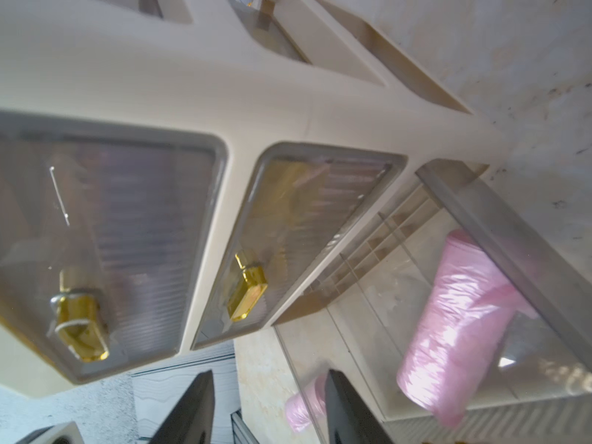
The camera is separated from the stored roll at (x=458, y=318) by 12.5 cm.
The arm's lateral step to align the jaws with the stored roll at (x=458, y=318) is 9.3 cm right.
